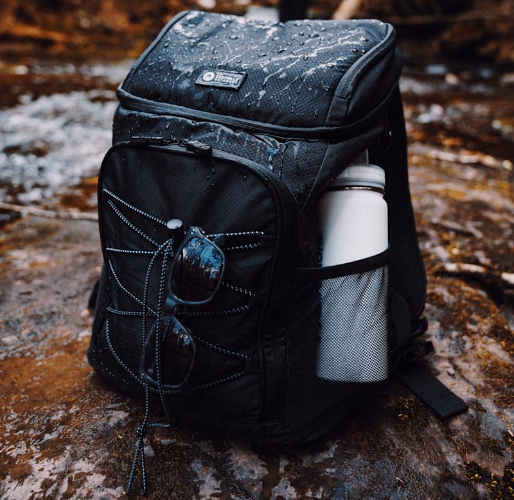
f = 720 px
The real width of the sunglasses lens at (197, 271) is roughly 61 mm.
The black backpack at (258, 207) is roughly 308 mm across.
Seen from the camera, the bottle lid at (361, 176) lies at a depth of 711 mm.
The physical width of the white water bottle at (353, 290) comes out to 62 mm.
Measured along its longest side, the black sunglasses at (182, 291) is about 151 mm.
